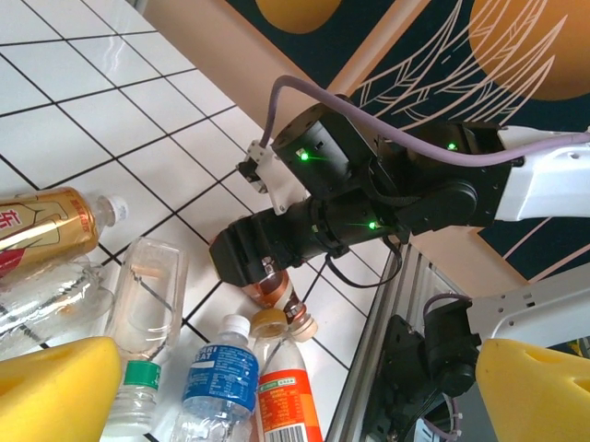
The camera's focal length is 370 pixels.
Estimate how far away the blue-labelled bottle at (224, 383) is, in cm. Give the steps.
Actual size ≈ 6.1 cm
Edge pixels: (188, 374), (256, 391)
Size in the image = √((256 − 188)² + (391 − 374)²) = 70 px
Distance from the camera = focal length × actual size / size in the image = 370 × 6.1 / 70 = 32.2 cm
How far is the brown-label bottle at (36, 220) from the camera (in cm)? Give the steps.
Actual size ≈ 5.6 cm
Edge pixels: (27, 195), (52, 260)
Size in the image = √((52 − 27)² + (260 − 195)²) = 70 px
Distance from the camera = focal length × actual size / size in the image = 370 × 5.6 / 70 = 29.6 cm
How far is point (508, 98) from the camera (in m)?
0.562
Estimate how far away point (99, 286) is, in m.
0.343
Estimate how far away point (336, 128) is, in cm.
26.1
